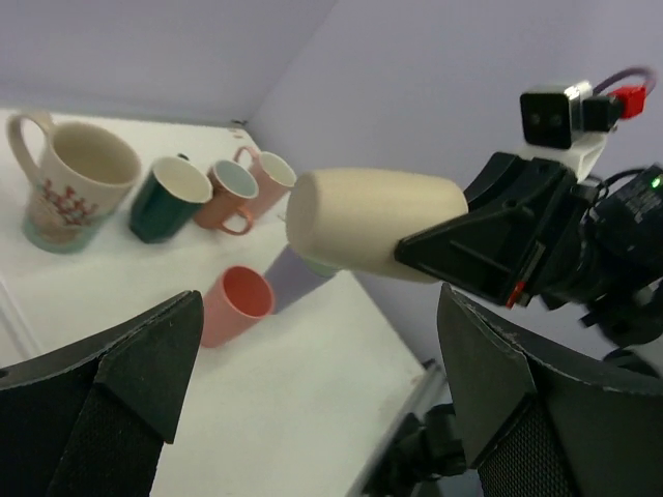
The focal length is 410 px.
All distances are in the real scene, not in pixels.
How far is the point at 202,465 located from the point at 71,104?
592 mm

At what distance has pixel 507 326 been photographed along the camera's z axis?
10.1cm

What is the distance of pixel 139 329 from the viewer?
0.105m

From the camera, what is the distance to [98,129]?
45.4cm

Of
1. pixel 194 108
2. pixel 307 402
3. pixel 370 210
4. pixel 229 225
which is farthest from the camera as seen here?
pixel 194 108

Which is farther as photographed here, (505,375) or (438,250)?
(438,250)

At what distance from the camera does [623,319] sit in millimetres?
322

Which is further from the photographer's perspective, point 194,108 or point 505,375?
point 194,108

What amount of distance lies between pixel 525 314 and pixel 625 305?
0.496 meters

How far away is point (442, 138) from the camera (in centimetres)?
81.8

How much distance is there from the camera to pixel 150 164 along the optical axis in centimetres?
67.7

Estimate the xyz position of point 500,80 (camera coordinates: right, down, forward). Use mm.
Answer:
(303, -319, 746)

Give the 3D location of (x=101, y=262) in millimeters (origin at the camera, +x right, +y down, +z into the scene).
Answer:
(-301, 14, 509)

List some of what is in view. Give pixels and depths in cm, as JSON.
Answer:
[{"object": "floral mug", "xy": [73, 182], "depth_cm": 40.3}]

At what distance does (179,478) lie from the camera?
0.422 meters

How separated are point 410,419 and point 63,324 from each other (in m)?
0.560

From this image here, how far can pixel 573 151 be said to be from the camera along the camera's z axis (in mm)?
274

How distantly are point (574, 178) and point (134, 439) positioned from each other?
0.908 feet
